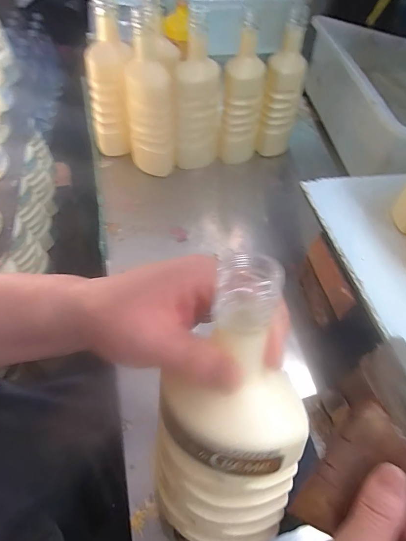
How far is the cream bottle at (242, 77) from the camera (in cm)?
62.6
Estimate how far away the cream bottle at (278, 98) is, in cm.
65.8
